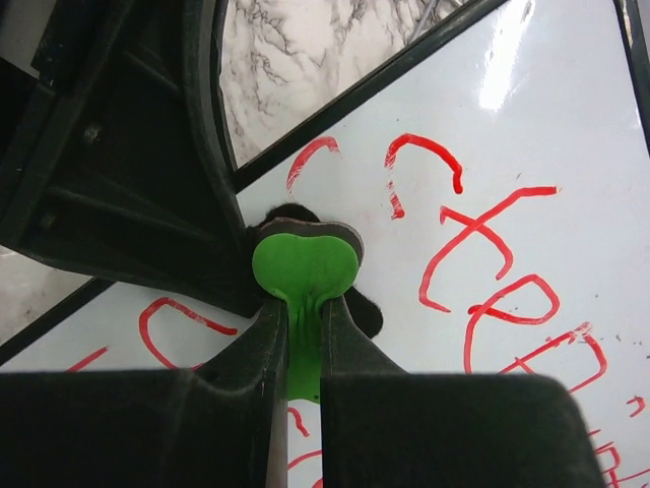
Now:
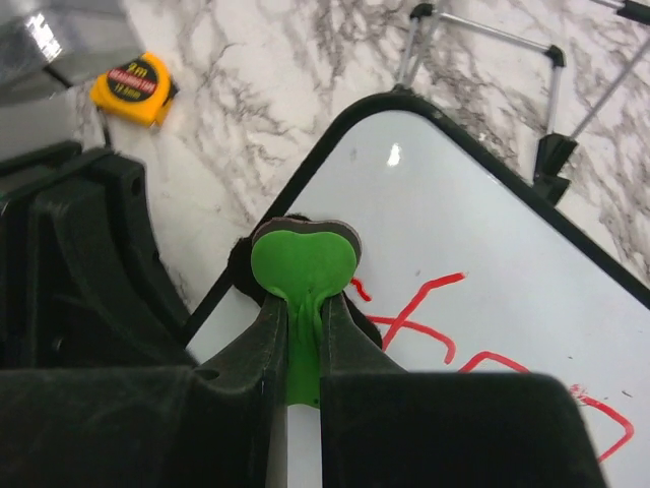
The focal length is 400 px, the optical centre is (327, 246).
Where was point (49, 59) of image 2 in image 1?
out of view
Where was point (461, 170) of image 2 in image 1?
[567, 114]
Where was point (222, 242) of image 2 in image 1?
hidden
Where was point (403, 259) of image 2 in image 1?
[485, 182]
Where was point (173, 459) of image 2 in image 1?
on the gripper
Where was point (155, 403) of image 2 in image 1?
on the gripper
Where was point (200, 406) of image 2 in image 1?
on the gripper
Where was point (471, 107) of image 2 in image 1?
hidden
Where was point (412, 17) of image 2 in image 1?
out of view
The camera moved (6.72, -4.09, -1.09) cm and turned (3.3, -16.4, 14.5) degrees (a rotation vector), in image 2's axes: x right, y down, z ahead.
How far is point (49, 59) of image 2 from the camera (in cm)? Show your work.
Match in image 1: out of view, so can't triangulate
Depth by eye ≈ 9.1 cm
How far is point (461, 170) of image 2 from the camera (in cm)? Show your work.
Match in image 1: (567, 114)
Lens distortion: small
Without the rotation = (567, 114) rotated by (-3.3, 16.4, -14.5) degrees = (698, 27)
Disparity in x = 698 − 461 = 237 px
Pixels from centre = 698 − 327 = 371 px
Depth = (focal length × move right − pixels from centre × move ahead) / disparity = (400 × 6.72 − 371 × (-1.09)) / 237 = (2688 − (-404.39)) / 237 = 3092.39 / 237 = 13.0 cm
